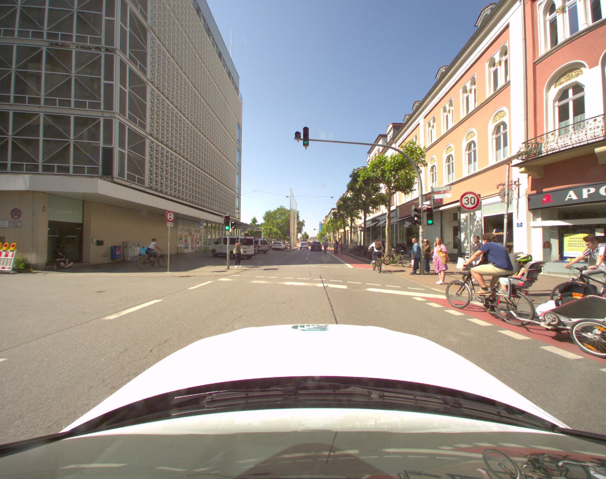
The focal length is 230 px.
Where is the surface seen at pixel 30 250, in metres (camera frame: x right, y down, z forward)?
(-13.94, 0.59, 11.40)

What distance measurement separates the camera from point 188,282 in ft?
29.4

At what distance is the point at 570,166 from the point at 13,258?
986 inches

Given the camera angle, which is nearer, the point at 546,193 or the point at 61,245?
the point at 546,193

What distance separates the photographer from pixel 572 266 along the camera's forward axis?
5.07 meters

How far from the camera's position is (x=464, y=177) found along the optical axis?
1508 centimetres

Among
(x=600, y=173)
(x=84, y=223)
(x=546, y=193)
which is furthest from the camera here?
(x=84, y=223)

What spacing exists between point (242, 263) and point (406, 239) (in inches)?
759

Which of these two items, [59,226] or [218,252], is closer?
[59,226]

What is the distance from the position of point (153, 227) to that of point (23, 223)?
8.35 m

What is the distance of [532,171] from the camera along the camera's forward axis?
33.2 feet

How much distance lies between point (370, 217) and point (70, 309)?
126 feet

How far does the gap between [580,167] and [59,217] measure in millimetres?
25141

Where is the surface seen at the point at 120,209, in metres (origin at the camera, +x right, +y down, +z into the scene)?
(-13.39, -2.03, 16.24)

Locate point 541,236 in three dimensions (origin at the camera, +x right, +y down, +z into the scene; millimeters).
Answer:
(10870, -60, 10534)

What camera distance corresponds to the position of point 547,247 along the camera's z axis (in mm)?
10541

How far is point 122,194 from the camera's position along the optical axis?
1325 centimetres

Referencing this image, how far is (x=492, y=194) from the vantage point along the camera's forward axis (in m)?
12.8

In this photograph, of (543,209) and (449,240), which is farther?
(449,240)

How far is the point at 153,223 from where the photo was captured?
64.6 ft

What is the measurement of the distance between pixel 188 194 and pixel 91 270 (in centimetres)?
1252

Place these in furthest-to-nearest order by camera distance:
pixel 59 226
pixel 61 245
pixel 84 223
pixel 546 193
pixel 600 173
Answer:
pixel 61 245 → pixel 84 223 → pixel 59 226 → pixel 546 193 → pixel 600 173

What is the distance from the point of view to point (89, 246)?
14046mm
